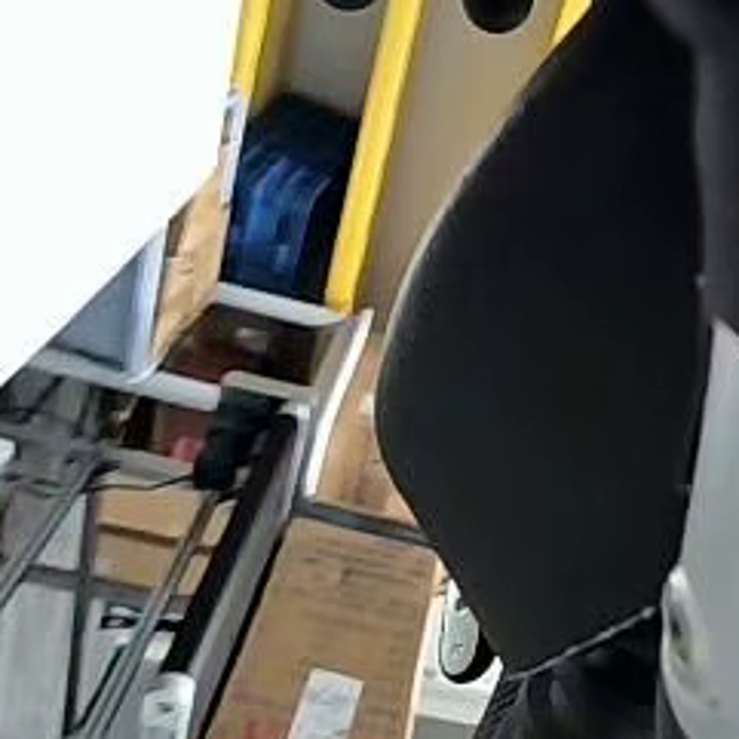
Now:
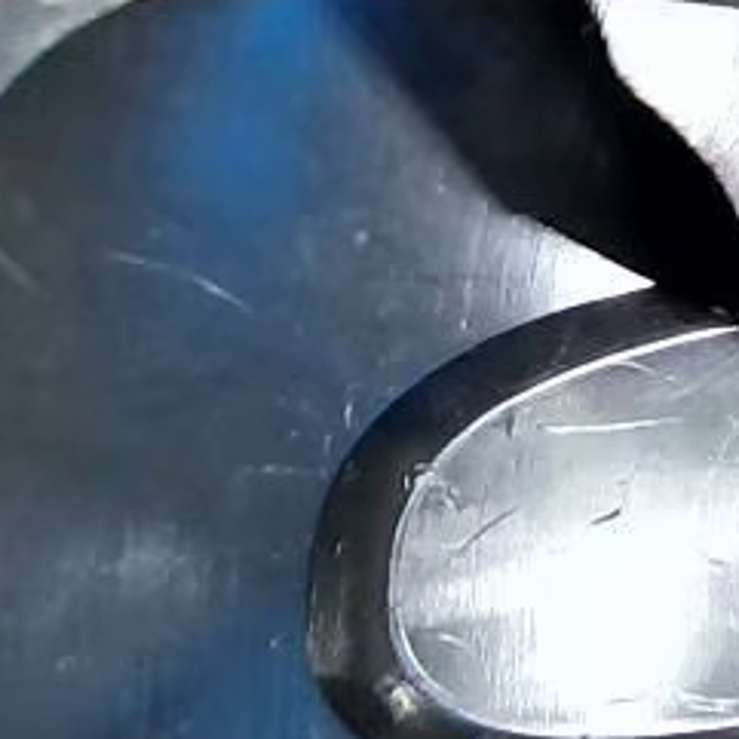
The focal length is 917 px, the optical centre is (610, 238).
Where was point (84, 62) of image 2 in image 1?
out of view
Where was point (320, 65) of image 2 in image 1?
out of view
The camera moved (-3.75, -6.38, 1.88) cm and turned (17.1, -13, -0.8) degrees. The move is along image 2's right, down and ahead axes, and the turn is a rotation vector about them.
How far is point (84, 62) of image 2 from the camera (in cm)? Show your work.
In image 1: out of view, so can't triangulate
Depth ≈ 7.8 cm
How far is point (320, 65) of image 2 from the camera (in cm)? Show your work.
In image 1: out of view, so can't triangulate
Depth ≈ 8.7 cm
